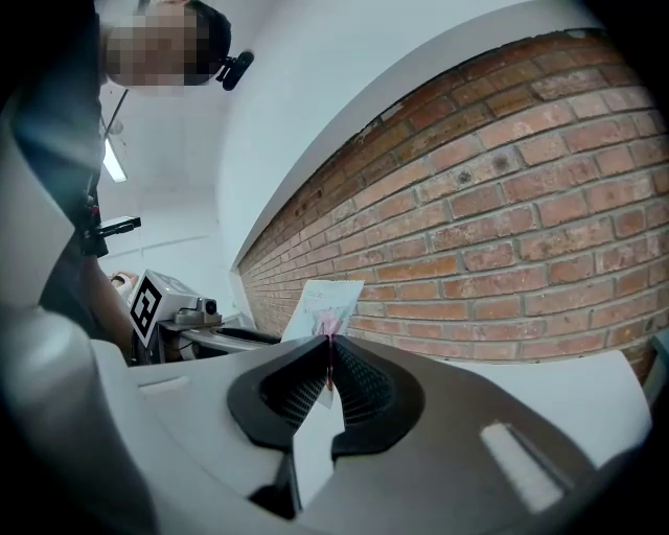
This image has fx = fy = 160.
camera range to the spot at (272,353) - 7.7 centimeters
depth at the spot at (424,147) - 28.7 centimeters
camera-to-spot at (371,165) distance - 39.8 centimeters
